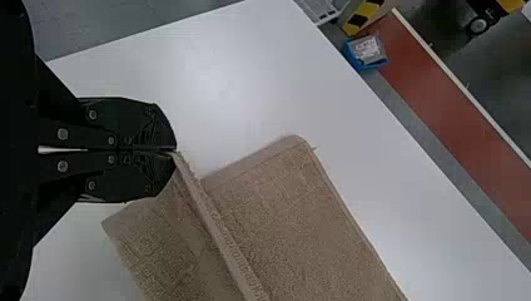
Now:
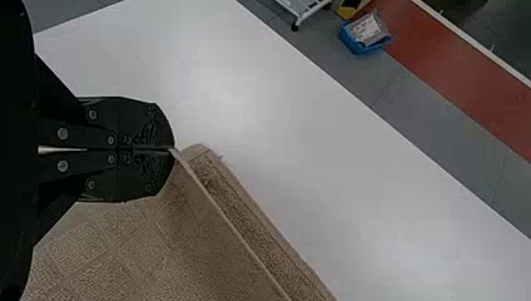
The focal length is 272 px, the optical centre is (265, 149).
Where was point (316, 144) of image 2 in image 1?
[370, 152]
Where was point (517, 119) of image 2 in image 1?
[480, 152]
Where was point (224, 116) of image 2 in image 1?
[308, 118]
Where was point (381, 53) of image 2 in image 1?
[375, 72]
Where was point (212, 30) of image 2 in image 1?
[295, 44]
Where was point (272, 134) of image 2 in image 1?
[341, 139]
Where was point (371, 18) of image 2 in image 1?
[372, 39]
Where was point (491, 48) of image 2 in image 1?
[467, 85]
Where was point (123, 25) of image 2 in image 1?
[231, 28]
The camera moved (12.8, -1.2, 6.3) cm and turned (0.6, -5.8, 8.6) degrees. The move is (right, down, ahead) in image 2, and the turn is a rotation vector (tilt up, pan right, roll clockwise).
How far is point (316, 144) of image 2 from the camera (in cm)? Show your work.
Same point in image 1: (370, 152)
Lens distortion: small
Corrected for the turn = (370, 152) rotated by (-0.6, 5.8, -8.6) degrees = (402, 136)
Shift in x = 402 - 316 = 86 px
Pixels from centre = 402 - 265 = 137 px
Depth = (focal length * move right - pixels from centre * move ahead) / shift = (272 * 12.8 - 137 * 6.3) / 86 = (3481.6 - 863.1) / 86 = 2618.5 / 86 = 30.4 cm
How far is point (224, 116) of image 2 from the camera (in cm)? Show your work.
Same point in image 1: (308, 118)
Lens distortion: small
Corrected for the turn = (308, 118) rotated by (-0.6, 5.8, -8.6) degrees = (332, 112)
Shift in x = 332 - 224 = 108 px
Pixels from centre = 332 - 265 = 67 px
Depth = (focal length * move right - pixels from centre * move ahead) / shift = (272 * 12.8 - 67 * 6.3) / 108 = (3481.6 - 422.1) / 108 = 3059.5 / 108 = 28.3 cm
